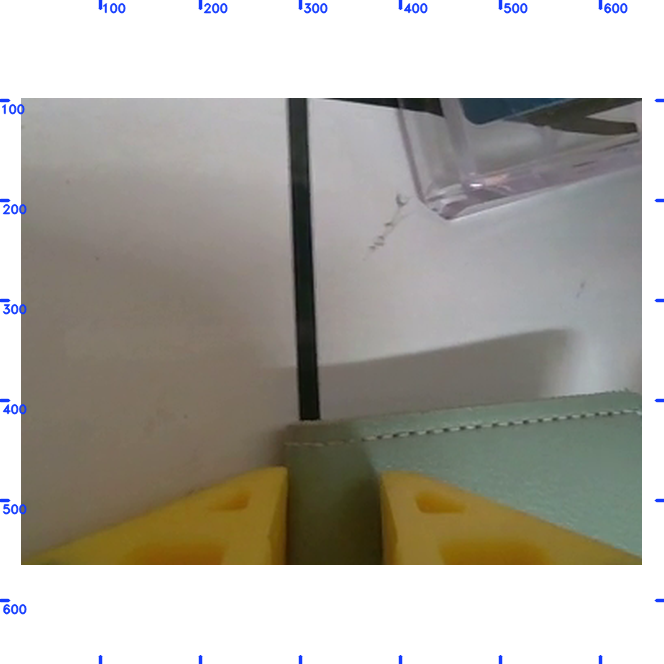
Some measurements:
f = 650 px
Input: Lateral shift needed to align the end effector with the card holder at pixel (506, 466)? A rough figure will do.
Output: Right: 27 millimetres
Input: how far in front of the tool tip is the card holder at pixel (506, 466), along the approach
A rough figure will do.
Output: 7 millimetres
